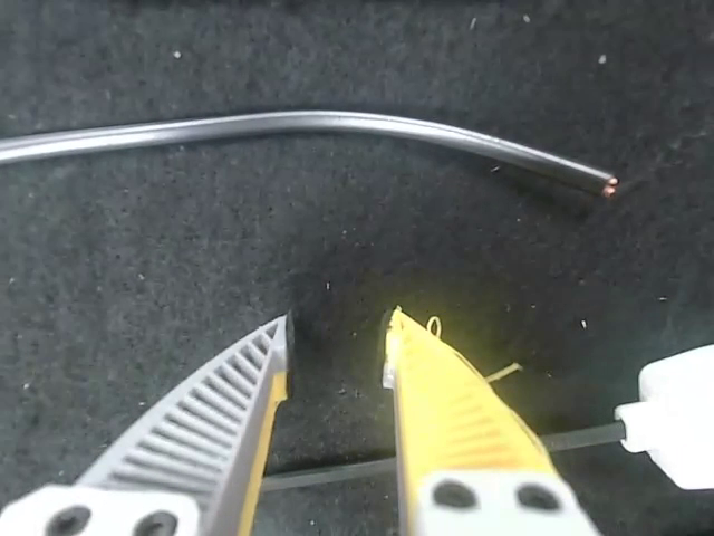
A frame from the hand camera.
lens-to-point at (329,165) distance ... 4.5 inches
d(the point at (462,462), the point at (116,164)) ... 3.7 inches
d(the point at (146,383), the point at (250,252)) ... 1.7 inches
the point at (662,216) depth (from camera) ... 4.8 inches
